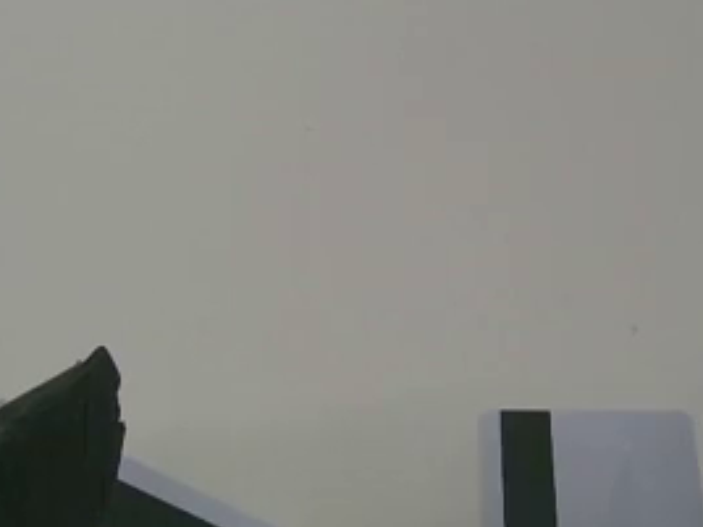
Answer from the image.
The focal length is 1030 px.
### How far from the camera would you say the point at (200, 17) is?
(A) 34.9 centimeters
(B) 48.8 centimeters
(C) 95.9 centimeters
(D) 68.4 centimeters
(A) 34.9 centimeters

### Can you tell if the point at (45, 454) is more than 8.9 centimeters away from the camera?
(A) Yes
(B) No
(A) Yes

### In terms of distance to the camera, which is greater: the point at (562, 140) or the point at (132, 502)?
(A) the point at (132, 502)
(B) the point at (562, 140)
(B) the point at (562, 140)

